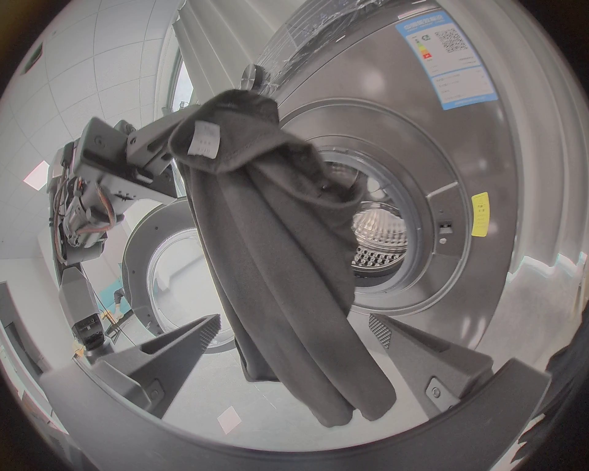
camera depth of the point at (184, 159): 8.2 centimeters
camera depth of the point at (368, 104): 14.5 centimeters
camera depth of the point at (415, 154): 14.6 centimeters
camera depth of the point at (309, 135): 22.9 centimeters
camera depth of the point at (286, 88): 18.9 centimeters
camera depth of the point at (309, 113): 20.2 centimeters
